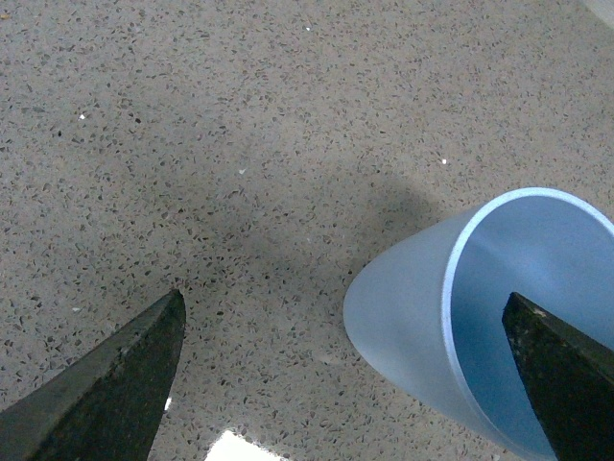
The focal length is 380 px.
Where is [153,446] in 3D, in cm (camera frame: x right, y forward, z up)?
(-6.6, 16.3, -9.0)

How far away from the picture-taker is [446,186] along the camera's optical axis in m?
0.236

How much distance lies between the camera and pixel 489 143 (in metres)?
0.253

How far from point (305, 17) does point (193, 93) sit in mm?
88

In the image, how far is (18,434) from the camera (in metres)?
0.057

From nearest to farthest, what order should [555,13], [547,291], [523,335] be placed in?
[523,335], [547,291], [555,13]

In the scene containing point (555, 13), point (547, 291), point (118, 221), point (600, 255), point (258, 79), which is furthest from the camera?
point (555, 13)

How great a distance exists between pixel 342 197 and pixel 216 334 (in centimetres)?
9.8

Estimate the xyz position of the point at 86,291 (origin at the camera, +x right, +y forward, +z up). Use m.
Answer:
(-0.096, 0.167, -0.024)

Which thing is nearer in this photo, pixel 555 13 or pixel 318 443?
pixel 318 443

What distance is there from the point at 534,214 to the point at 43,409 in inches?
5.39

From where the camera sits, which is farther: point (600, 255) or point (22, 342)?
point (22, 342)

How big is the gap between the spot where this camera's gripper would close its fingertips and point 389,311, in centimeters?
3.6

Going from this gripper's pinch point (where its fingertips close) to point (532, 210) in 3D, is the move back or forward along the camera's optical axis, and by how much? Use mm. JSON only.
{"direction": "forward", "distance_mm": 19}

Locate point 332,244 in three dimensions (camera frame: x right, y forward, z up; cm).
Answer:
(1.4, 20.5, -0.4)

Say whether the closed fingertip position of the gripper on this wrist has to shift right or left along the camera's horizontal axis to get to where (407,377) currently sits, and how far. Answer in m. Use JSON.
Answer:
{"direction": "right", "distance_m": 0.023}

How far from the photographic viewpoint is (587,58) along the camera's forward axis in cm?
30.3

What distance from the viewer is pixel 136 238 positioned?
177 mm

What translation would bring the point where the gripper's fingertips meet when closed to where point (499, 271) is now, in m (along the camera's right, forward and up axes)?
(0.073, 0.062, 0.004)

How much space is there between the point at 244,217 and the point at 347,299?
0.066 metres

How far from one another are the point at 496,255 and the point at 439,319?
0.076 meters

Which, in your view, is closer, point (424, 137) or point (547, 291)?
point (547, 291)

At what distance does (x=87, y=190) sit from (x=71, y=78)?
0.187 ft

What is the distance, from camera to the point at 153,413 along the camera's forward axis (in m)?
0.086

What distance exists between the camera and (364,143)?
22.4cm

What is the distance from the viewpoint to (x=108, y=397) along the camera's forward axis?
2.71 inches

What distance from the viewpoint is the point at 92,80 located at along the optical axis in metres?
0.185
